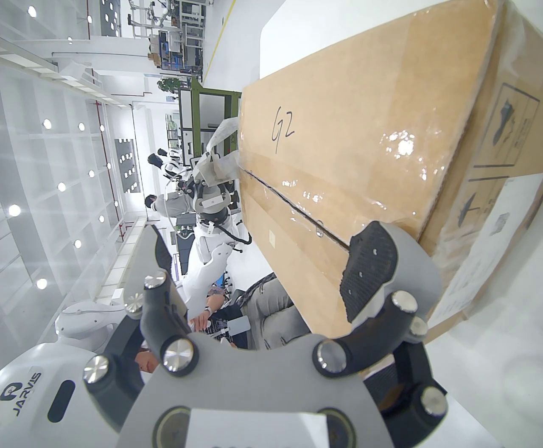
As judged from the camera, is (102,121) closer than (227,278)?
No

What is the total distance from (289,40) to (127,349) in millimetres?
636

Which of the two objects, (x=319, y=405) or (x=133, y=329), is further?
(x=133, y=329)

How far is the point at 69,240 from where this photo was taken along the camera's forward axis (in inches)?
178.15

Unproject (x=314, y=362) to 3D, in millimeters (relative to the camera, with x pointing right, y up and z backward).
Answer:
(14, -40, -55)

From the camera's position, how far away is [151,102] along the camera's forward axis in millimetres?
5910

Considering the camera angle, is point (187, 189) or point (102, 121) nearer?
point (187, 189)

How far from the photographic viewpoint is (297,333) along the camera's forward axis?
87.8 cm

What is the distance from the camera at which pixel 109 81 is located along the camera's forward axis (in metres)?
5.634

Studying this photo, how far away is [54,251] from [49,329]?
5.127 ft

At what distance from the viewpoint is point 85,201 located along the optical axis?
5.186m

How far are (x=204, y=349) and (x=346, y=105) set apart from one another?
0.461ft

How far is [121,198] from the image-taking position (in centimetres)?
623.3

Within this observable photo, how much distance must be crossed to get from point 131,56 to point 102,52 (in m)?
0.686

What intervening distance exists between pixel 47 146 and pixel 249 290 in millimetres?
5862

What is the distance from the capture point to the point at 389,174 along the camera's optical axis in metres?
0.097

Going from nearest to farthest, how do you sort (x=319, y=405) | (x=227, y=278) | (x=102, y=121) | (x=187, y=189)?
(x=319, y=405)
(x=187, y=189)
(x=227, y=278)
(x=102, y=121)

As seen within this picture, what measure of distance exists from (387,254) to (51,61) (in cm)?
728.0

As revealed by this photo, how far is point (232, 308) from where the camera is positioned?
1.122 meters

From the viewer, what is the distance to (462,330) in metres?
0.205

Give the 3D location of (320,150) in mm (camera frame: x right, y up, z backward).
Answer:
(41, 49, -146)

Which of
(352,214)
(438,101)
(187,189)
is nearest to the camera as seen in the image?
(438,101)

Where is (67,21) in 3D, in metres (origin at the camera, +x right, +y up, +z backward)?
(-4.609, 4.621, -4.082)
